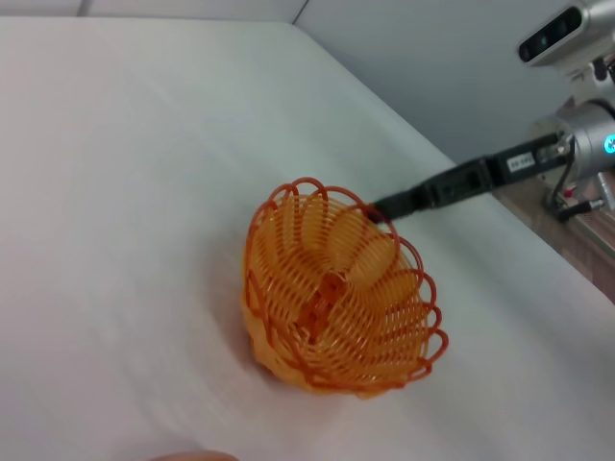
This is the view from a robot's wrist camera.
Query: For the spot at (490, 247) and the spot at (300, 253), how much farther from the camera is the first?
Result: 230 mm
Query: depth from camera for the spot at (232, 334)
Result: 325 mm
Query: Say the depth of the spot at (576, 279).
Result: 706 mm
Query: From where the camera stands, is the spot at (485, 91) or the spot at (596, 251) closer?
Result: the spot at (485, 91)
Query: Depth estimate for the spot at (454, 28), please.
Result: 733 mm
Query: I need the actual distance from the spot at (485, 91) to the spot at (300, 253), not the on-screen one.
Result: 461 mm
